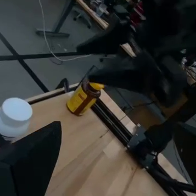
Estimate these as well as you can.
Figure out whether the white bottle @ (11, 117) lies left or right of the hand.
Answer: Left
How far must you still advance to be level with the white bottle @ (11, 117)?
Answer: 16.9 centimeters
